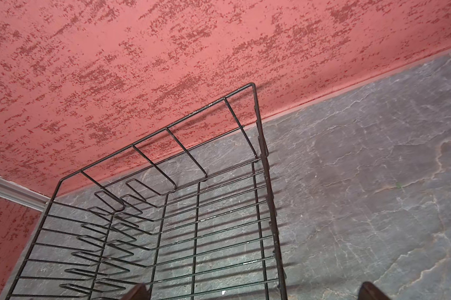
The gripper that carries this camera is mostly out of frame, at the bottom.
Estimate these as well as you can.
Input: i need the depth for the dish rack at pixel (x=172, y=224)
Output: 0.423 m
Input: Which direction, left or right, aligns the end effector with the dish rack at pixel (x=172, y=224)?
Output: left
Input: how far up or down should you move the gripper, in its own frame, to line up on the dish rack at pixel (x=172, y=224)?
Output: 0.189 m down
